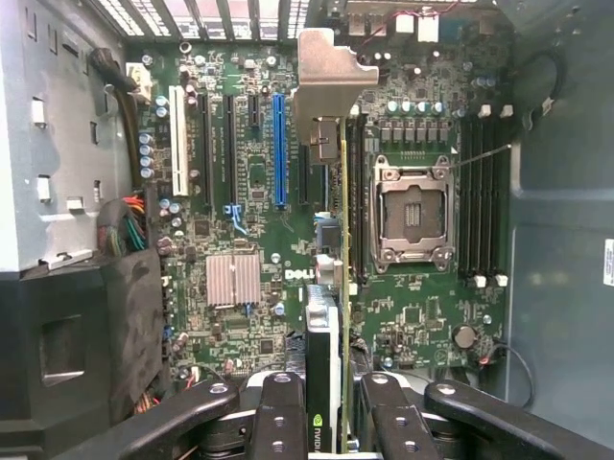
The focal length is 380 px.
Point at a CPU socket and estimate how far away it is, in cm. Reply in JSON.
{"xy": [413, 196], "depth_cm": 33.1}
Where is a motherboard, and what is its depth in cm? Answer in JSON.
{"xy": [244, 213], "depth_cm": 32.1}
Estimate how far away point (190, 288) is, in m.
0.322
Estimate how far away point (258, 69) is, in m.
0.312
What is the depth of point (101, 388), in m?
0.203
